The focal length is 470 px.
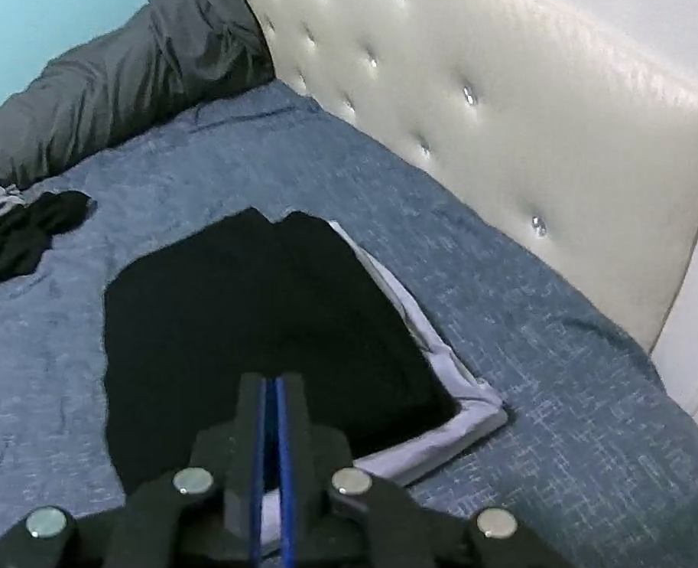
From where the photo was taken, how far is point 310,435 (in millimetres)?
95

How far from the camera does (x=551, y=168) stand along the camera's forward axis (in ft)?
1.213

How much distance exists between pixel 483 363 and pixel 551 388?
6.1 cm

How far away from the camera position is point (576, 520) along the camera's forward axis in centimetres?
25.7

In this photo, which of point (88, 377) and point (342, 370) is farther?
point (88, 377)

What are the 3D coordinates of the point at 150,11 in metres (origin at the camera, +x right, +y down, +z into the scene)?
(-0.430, -0.629, 0.872)

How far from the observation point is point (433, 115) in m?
0.503

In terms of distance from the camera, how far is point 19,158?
2.708ft

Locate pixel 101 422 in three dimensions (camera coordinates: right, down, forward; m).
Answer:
(-0.245, 0.143, 0.412)

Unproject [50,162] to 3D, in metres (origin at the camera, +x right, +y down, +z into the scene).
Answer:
(-0.653, -0.271, 0.861)

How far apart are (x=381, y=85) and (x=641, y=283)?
40.2 centimetres

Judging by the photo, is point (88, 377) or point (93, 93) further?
point (93, 93)

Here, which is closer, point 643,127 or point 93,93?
point 643,127

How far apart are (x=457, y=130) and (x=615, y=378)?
0.295 metres

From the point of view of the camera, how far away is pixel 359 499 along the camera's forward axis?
7.6 centimetres

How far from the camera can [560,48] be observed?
0.297 metres

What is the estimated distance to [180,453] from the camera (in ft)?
0.888

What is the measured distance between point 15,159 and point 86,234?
37.0 centimetres

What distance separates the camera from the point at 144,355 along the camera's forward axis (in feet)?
1.169

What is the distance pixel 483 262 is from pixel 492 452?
197 mm

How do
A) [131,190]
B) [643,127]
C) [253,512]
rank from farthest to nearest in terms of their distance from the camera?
[131,190], [643,127], [253,512]

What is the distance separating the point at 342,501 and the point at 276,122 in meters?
0.803

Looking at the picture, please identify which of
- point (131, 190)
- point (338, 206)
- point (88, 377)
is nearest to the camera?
point (88, 377)
